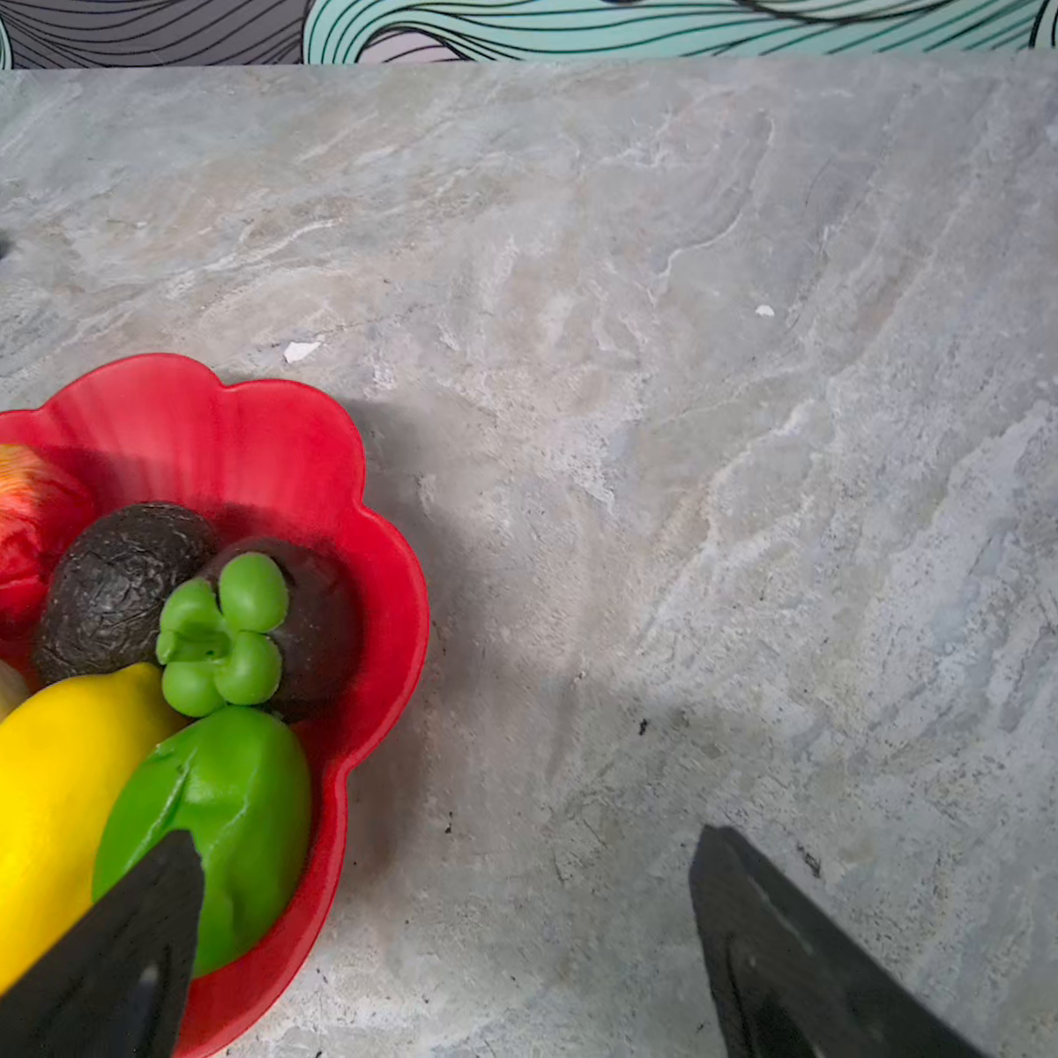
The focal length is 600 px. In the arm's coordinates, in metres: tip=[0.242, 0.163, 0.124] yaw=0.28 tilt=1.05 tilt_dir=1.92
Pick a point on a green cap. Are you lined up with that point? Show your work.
Green cap: pixel (299, 614)
Going straight down, the gripper lands at: (482, 896)
Offset right in the picture ≈ -0.050 m
Offset up in the picture ≈ 0.068 m
Picture right, in the arm's axes = (cos(yaw), sin(yaw)) = (cos(0.28), sin(0.28)) = (0.961, 0.276)
Picture up, in the arm's axes = (-sin(yaw), cos(yaw)) = (-0.276, 0.961)
Move = offset right * picture right + offset up * picture up = -0.050 * (0.961, 0.276) + 0.068 * (-0.276, 0.961) = (-0.067, 0.052) m
Target = tip + move = (0.242, 0.163) + (-0.067, 0.052) = (0.175, 0.215) m
Length of the move = sqrt((-0.067)^2 + 0.052^2) = 0.085 m
Lined up (within 0.02 m)? 0.085 >= 0.02, so no
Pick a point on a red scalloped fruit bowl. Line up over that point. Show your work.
Red scalloped fruit bowl: pixel (140, 403)
Going straight down, the gripper lands at: (482, 896)
Offset right in the picture ≈ -0.144 m
Offset up in the picture ≈ 0.180 m
Picture right, in the arm's axes = (cos(yaw), sin(yaw)) = (cos(0.28), sin(0.28)) = (0.961, 0.276)
Picture up, in the arm's axes = (-sin(yaw), cos(yaw)) = (-0.276, 0.961)
Move = offset right * picture right + offset up * picture up = -0.144 * (0.961, 0.276) + 0.180 * (-0.276, 0.961) = (-0.188, 0.133) m
Target = tip + move = (0.242, 0.163) + (-0.188, 0.133) = (0.054, 0.296) m
Length of the move = sqrt((-0.188)^2 + 0.133^2) = 0.230 m
Lined up already (within 0.02 m)? 0.230 >= 0.02, so no
